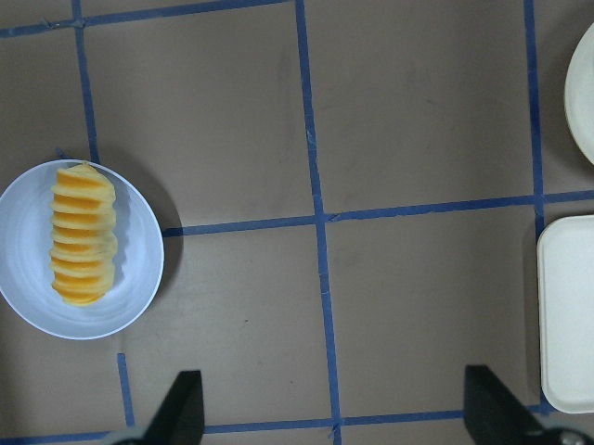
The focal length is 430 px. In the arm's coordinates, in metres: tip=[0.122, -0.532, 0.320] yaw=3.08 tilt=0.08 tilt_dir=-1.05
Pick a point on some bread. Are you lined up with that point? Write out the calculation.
Bread: at (82, 234)
Spot straight below the gripper: (325, 264)
Offset right in the image ≈ -0.253 m
Offset up in the image ≈ 0.043 m
Image right, in the arm's axes = (cos(yaw), sin(yaw)) = (cos(3.08), sin(3.08)) = (-0.998, 0.062)
Image up, in the arm's axes = (-sin(yaw), cos(yaw)) = (-0.062, -0.998)
Move = offset right · image right + offset up · image up = -0.253 · (-0.998, 0.062) + 0.043 · (-0.062, -0.998) = (0.250, -0.059) m
Target = tip + move = (0.122, -0.532) + (0.250, -0.059) = (0.372, -0.591) m
Length of the move = √(0.250² + (-0.059)²) = 0.257 m
Lined up (within 0.02 m)? 0.257 ≥ 0.02, so no
